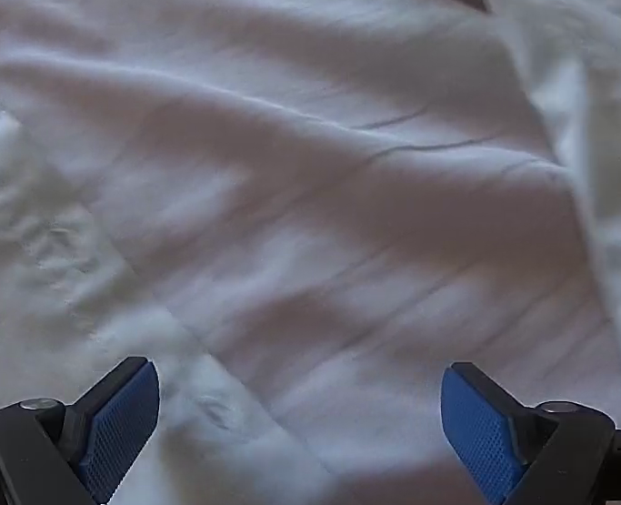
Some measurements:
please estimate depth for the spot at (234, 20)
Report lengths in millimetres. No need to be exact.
204

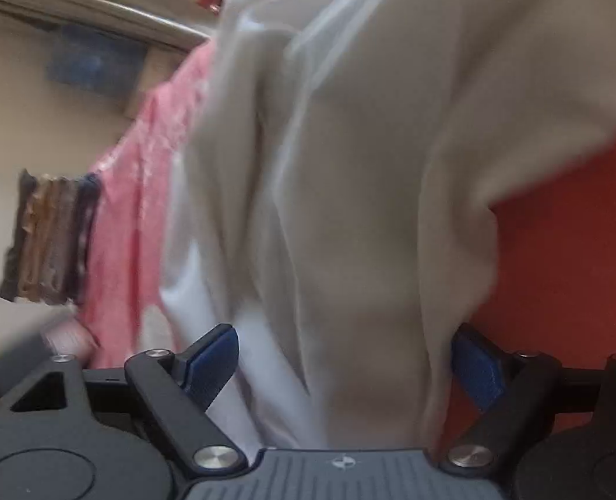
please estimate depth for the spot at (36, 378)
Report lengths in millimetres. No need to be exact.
77

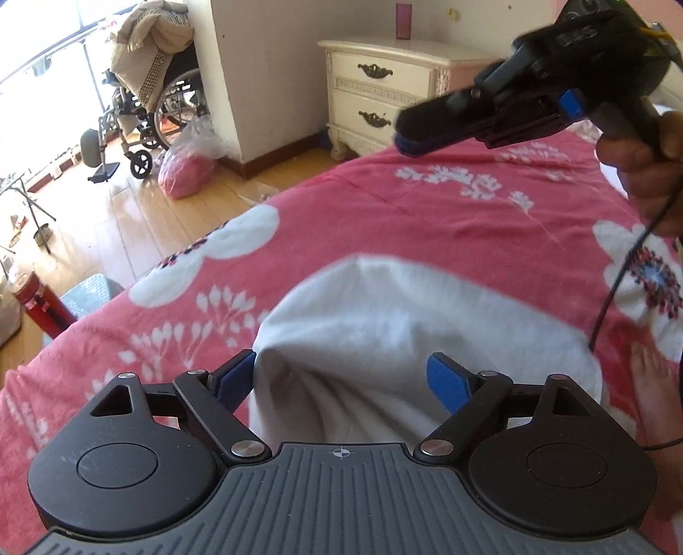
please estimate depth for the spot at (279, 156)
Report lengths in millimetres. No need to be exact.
1331

